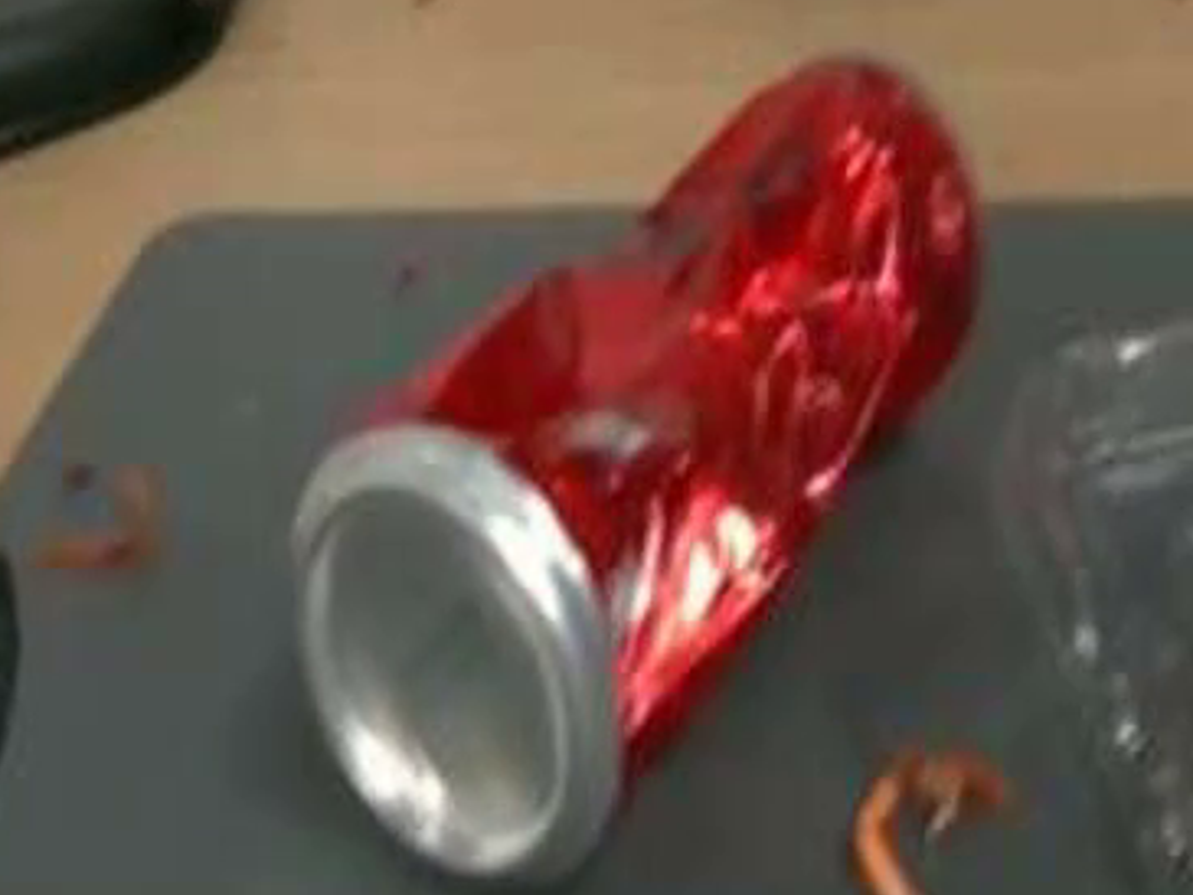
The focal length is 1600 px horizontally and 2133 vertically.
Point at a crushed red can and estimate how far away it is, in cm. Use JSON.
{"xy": [550, 537], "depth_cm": 24.6}
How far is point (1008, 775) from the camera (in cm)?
27.6
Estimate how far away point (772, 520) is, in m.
0.283
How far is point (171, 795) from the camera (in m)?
0.288
